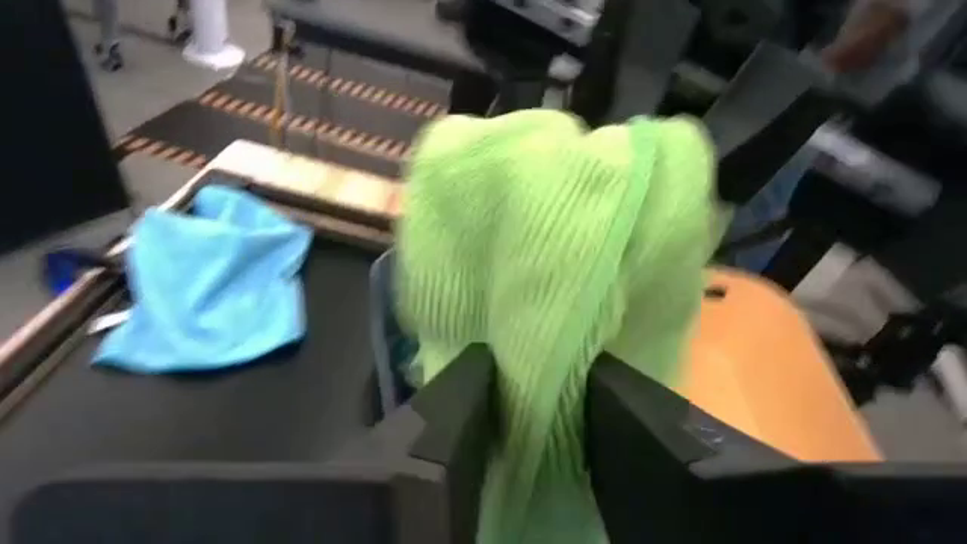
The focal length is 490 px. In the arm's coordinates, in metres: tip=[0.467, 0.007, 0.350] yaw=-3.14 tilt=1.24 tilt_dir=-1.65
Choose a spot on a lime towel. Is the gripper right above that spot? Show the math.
Lime towel: pixel (529, 363)
Spot straight below the gripper: (533, 361)
Gap right in the image ≈ -0.006 m
Gap up in the image ≈ -0.013 m
Image right, in the arm's axes = (cos(yaw), sin(yaw)) = (cos(-3.14), sin(-3.14)) = (-1.000, -0.002)
Image up, in the arm's axes = (-sin(yaw), cos(yaw)) = (0.002, -1.000)
Move = gap right × image right + gap up × image up = -0.006 × (-1.000, -0.002) + (-0.013) × (0.002, -1.000) = (0.006, 0.013) m
Target = tip + move = (0.467, 0.007) + (0.006, 0.013) = (0.473, 0.020) m
Distance to move = √(0.006² + 0.013²) = 0.014 m
Lined up (within 0.02 m)? 0.014 < 0.02, so yes
